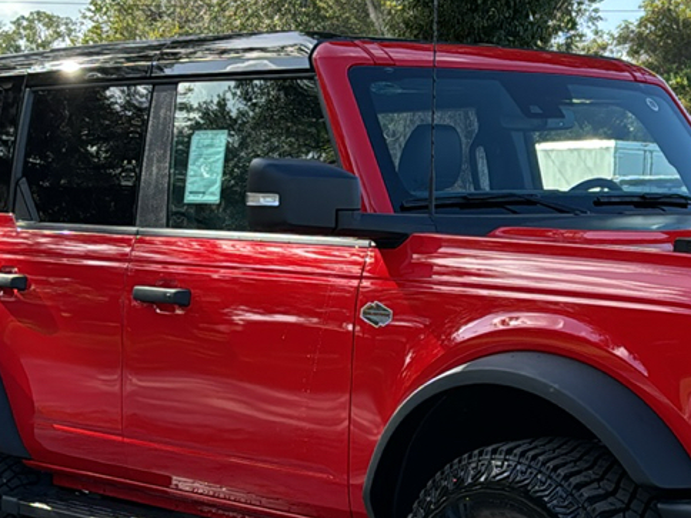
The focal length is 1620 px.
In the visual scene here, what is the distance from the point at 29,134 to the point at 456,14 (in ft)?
35.0

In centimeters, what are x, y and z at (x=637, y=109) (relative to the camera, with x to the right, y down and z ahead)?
(101, -52, 555)

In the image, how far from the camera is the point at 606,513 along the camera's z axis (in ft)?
12.6

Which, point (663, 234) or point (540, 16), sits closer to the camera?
point (663, 234)

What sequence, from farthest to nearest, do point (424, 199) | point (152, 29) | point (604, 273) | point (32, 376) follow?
1. point (152, 29)
2. point (32, 376)
3. point (424, 199)
4. point (604, 273)

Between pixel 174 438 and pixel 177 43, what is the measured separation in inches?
53.4

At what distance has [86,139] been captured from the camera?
5.90m

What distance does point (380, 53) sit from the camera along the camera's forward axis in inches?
201

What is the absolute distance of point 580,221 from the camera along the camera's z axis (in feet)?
15.9

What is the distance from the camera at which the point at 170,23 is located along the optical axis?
167ft

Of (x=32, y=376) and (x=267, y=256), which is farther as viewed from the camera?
(x=32, y=376)

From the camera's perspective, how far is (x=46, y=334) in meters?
5.84

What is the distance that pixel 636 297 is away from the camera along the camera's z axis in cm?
390

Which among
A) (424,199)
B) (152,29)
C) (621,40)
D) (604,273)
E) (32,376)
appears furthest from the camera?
(621,40)

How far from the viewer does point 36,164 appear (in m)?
6.12

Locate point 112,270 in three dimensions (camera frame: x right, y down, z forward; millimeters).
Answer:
(-765, 42, 5526)

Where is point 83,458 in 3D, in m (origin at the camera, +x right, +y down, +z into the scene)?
(-0.90, 0.70, 5.74)

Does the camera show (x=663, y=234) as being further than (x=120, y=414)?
No

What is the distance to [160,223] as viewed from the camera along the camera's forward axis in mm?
5466

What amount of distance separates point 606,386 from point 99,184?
2.44 meters

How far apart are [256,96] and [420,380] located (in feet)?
4.16

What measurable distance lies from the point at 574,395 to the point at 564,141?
1.52 meters

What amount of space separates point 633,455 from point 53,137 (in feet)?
9.86
